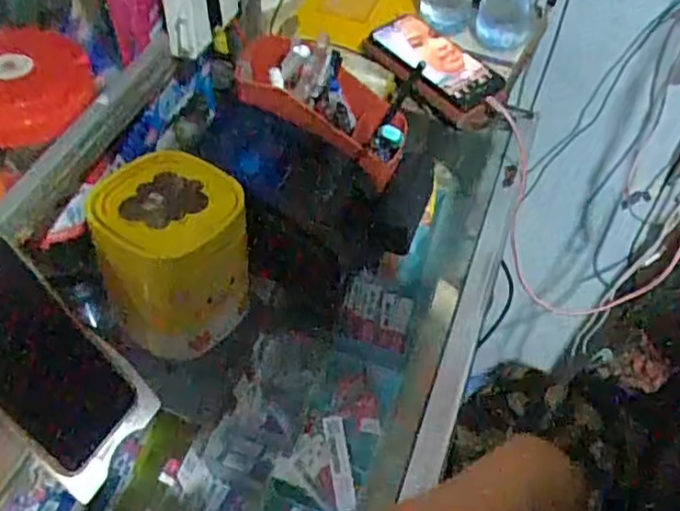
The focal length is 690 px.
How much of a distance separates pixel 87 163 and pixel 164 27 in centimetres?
13.8

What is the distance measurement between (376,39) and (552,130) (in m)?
0.28

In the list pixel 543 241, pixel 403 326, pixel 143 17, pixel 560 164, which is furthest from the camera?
pixel 543 241

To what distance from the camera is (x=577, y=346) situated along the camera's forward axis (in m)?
1.00

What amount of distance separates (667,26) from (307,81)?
45.5cm

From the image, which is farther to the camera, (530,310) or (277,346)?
(530,310)

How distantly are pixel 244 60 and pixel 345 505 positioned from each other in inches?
17.39

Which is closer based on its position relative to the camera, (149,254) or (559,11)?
(149,254)

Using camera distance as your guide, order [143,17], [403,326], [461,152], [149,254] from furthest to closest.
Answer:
[461,152]
[403,326]
[143,17]
[149,254]

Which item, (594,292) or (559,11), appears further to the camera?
(594,292)

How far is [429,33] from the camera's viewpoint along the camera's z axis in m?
0.82

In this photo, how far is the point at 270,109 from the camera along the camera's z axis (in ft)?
2.22

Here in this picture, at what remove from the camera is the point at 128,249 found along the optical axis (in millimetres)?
506

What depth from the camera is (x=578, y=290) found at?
114.4 cm

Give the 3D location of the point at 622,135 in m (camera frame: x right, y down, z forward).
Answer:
(0.386, -0.164, 0.937)

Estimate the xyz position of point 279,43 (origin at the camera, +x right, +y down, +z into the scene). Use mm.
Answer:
(-63, -223, 721)

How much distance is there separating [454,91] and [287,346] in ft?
1.12

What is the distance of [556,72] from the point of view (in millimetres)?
853

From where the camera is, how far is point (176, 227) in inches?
20.45

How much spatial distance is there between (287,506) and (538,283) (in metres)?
0.66

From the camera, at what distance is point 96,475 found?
0.50 meters

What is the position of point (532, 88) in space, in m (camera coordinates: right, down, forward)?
(0.241, -0.208, 0.857)

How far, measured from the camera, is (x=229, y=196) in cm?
54.3
